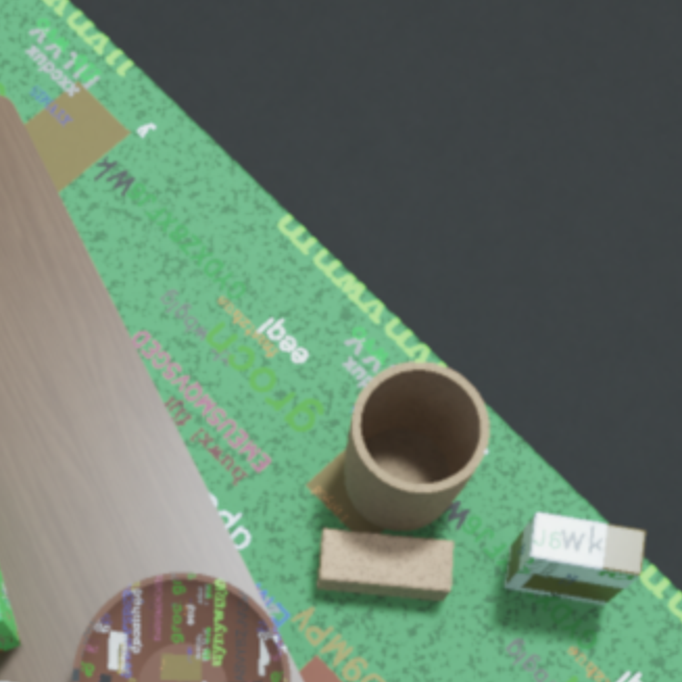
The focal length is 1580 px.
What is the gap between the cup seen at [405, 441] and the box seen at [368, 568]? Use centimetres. 0.6 cm.
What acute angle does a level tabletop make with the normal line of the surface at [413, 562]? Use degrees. 90 deg.
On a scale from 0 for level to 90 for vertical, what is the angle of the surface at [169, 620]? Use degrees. 40 deg.
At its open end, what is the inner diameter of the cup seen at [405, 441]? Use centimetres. 4.8 cm.
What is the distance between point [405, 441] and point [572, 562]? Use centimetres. 10.5 cm.
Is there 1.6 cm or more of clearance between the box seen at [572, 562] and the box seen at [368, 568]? Yes.
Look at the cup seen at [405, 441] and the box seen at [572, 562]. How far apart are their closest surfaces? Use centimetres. 2.9 cm.
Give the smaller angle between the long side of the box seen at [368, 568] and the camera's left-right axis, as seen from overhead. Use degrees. 4 deg.
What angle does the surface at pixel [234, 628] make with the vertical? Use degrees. 47 deg.
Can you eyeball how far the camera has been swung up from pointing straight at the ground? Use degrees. 21 deg.
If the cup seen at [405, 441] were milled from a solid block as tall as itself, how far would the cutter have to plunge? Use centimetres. 7.2 cm.
